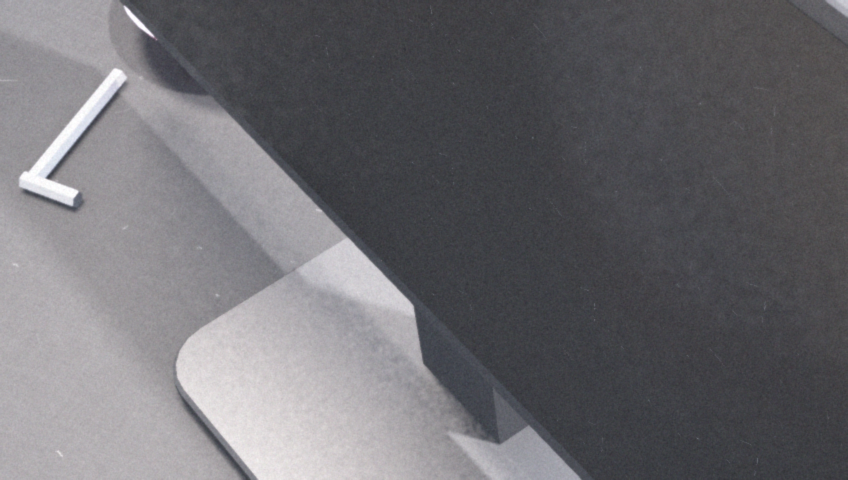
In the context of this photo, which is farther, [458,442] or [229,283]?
[229,283]

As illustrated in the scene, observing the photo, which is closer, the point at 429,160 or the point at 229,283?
the point at 429,160

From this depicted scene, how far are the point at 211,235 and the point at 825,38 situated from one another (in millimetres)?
533

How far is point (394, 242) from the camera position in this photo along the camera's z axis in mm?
785

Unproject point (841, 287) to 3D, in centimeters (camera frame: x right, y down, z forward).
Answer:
(10.5, 1.2, 50.4)

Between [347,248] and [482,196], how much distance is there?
24.7 centimetres

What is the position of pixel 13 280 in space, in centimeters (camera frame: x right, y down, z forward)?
(-19.2, 1.9, 94.1)

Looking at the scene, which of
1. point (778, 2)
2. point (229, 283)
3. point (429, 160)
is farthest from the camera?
point (229, 283)

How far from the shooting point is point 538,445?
0.841m

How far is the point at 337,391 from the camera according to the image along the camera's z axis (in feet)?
2.851

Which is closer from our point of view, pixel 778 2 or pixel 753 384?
pixel 778 2

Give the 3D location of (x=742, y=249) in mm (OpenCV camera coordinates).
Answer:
(85, 3, 539)

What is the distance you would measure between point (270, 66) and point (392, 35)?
0.138 m

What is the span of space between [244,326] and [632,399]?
278mm

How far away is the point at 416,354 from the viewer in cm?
87.7

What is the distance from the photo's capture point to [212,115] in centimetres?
99.6

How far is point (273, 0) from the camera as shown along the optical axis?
29.68 inches

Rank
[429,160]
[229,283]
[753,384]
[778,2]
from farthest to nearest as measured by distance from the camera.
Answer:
[229,283], [429,160], [753,384], [778,2]

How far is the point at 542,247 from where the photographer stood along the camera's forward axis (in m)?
0.658

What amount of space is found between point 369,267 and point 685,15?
16.87 inches

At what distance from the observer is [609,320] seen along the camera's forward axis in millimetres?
643

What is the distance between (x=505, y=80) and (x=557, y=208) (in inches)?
1.82

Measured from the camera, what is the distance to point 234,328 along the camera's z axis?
0.897 metres
